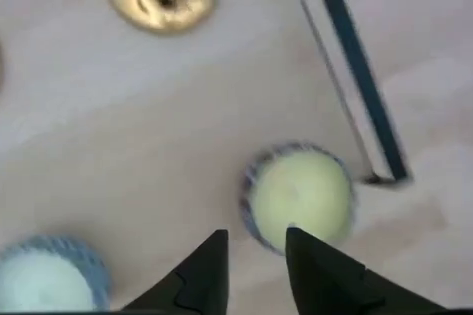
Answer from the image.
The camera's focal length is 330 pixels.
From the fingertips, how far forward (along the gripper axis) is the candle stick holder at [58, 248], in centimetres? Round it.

4 centimetres

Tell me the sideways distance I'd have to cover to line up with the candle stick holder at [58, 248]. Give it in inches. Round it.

left: 4 inches

